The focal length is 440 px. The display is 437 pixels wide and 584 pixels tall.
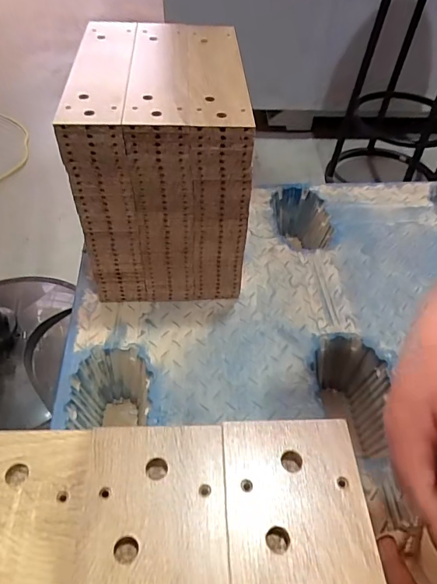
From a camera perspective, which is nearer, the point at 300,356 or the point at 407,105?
the point at 300,356

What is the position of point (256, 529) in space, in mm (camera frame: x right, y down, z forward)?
(24, 146, 272)

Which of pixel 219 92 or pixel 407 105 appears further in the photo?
pixel 407 105

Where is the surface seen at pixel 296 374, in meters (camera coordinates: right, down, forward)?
(0.134, 0.141, 0.754)

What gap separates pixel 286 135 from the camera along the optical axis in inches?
61.13

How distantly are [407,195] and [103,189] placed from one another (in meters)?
0.758

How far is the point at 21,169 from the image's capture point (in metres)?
1.428

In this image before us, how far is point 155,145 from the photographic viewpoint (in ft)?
1.967

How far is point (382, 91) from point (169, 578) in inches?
53.80

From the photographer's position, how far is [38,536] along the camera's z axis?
0.263 metres

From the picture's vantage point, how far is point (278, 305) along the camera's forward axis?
85.3 cm

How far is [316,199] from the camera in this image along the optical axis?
104.8cm

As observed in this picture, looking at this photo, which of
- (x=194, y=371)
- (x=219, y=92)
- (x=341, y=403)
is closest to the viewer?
(x=219, y=92)

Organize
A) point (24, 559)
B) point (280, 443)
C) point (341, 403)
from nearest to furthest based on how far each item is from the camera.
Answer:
point (24, 559), point (280, 443), point (341, 403)

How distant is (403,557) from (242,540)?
33.7cm

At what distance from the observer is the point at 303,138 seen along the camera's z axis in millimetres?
1508

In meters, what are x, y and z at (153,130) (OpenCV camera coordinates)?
(-0.086, -0.213, 0.580)

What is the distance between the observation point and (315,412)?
0.698 metres

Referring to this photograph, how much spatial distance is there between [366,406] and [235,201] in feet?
1.456

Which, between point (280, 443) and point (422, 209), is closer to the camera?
point (280, 443)

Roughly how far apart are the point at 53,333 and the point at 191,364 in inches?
13.45

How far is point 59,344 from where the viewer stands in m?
0.922

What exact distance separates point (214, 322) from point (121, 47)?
1.610ft
